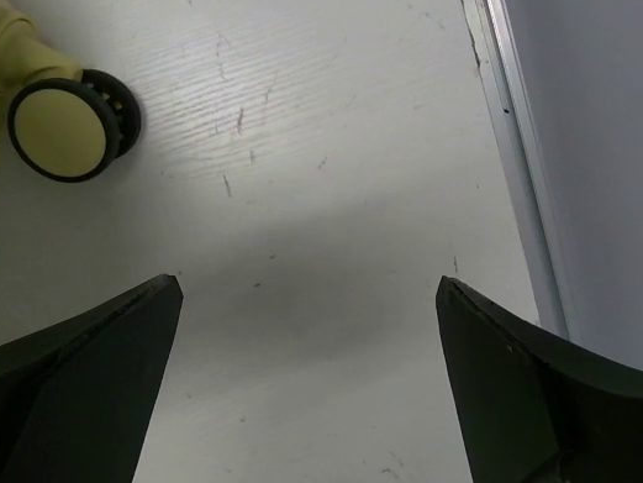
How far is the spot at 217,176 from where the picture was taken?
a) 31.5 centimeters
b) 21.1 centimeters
a
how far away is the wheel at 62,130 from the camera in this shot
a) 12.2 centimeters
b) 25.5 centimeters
b
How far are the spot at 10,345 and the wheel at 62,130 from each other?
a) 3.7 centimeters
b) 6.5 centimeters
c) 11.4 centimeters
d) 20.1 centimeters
d
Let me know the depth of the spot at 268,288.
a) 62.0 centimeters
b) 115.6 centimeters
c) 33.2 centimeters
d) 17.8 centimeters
c
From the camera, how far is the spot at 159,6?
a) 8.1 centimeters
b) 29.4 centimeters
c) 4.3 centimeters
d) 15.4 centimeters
b
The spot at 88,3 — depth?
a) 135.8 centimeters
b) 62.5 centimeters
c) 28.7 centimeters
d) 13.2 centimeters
c
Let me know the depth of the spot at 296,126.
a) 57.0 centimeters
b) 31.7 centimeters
b
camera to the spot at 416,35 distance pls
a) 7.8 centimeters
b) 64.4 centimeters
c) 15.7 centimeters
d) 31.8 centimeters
d
